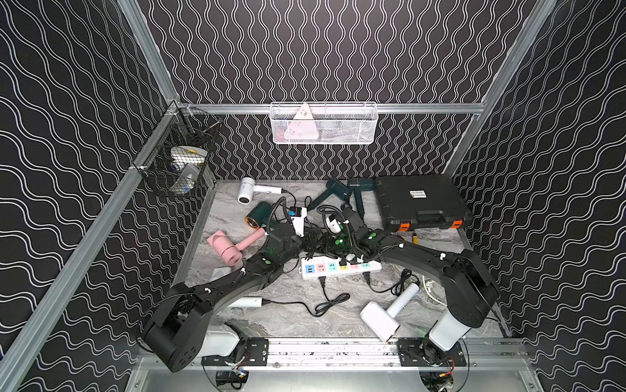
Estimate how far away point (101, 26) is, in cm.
61.4
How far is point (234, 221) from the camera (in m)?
1.081
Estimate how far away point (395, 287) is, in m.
0.880
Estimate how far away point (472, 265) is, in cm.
48.0
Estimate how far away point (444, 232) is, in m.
1.039
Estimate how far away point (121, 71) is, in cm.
68.8
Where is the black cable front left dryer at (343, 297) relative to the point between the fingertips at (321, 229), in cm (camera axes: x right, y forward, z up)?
7.8, 1.8, -23.8
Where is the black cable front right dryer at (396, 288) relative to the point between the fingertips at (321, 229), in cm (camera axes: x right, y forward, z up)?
27.4, 4.6, -21.7
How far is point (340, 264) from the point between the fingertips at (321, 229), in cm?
18.0
